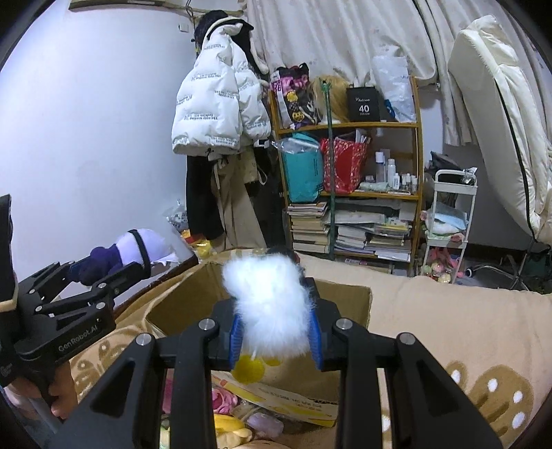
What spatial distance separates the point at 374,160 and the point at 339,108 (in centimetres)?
31.1

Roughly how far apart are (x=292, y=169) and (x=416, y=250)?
747 millimetres

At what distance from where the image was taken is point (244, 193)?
1.097 m

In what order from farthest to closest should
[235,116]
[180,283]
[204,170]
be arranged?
1. [204,170]
2. [235,116]
3. [180,283]

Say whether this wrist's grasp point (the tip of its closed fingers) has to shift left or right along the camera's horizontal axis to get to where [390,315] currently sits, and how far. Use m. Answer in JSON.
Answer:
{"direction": "right", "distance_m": 0.195}

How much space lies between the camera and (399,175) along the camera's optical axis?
896 mm

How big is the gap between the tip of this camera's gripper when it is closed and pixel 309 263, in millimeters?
388

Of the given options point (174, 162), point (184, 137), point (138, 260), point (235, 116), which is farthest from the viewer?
point (174, 162)

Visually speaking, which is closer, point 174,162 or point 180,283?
point 180,283

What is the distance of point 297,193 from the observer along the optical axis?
1.027 metres

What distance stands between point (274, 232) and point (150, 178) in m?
0.786

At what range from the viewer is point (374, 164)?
3.128 ft

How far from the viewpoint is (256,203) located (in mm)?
1187

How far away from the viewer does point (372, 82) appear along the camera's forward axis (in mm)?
756

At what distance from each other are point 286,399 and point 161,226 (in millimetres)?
1201

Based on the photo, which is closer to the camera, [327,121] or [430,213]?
[430,213]

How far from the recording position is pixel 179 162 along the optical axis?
1.156 m

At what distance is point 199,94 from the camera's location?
69.4cm

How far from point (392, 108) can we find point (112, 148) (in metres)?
1.374

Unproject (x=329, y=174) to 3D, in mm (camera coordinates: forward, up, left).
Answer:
(944, 251, -251)

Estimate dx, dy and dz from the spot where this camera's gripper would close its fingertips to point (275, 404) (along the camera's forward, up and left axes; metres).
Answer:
(0.035, -0.144, 0.001)

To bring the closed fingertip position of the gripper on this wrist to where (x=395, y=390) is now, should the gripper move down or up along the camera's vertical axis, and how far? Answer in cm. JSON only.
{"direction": "down", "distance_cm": 1.8}

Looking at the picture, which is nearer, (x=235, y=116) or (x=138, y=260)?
(x=138, y=260)

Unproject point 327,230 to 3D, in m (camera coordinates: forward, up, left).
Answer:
(1.065, -0.007, -0.269)

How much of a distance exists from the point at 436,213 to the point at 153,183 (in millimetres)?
1428

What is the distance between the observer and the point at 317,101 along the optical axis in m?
0.884

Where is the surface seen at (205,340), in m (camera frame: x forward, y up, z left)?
(0.066, -0.040, 0.025)
